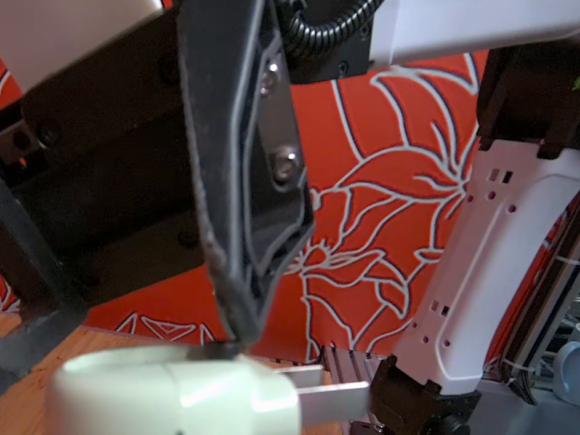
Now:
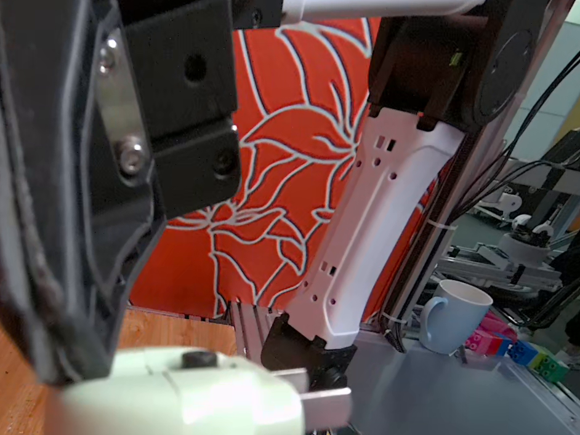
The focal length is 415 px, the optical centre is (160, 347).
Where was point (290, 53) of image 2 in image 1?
[388, 99]
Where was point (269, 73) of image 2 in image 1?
[364, 119]
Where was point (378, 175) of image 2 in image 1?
[494, 209]
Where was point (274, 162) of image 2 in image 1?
[371, 205]
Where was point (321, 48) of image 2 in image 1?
[421, 91]
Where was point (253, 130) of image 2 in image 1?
[348, 175]
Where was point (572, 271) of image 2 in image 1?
out of view
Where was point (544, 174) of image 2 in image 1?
out of view
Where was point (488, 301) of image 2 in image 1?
out of view
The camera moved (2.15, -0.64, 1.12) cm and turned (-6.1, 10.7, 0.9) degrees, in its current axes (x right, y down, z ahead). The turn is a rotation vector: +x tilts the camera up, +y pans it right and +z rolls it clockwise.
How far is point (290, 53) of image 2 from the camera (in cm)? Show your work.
Same point in image 1: (388, 99)
Lens distortion: small, but non-square pixels can throw off triangulation
Depth by eye: about 58.2 cm
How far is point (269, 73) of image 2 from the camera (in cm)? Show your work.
Same point in image 1: (364, 119)
Lens distortion: small, but non-square pixels can throw off triangulation
Depth by eye: about 59.6 cm
